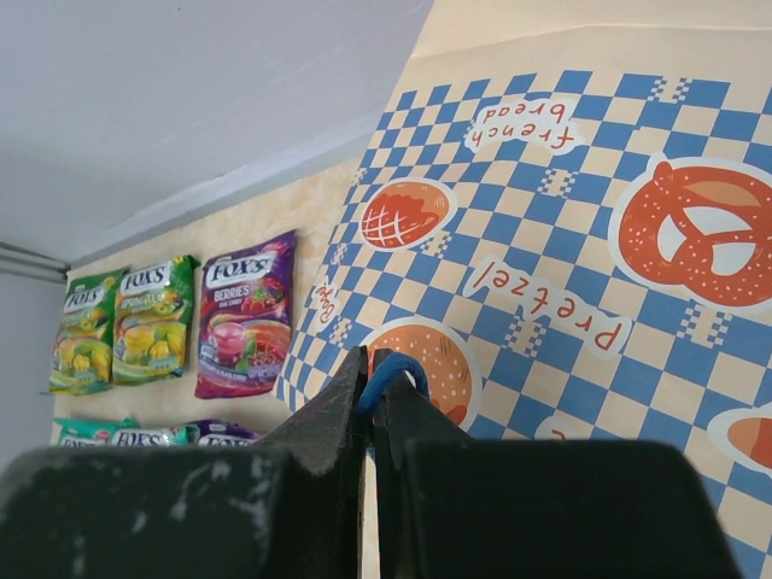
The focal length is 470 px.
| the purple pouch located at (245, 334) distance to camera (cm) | 46.8 |
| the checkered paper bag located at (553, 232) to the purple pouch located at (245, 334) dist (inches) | 14.7 |
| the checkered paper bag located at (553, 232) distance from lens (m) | 0.155 |
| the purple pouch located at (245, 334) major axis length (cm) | 15.7 |
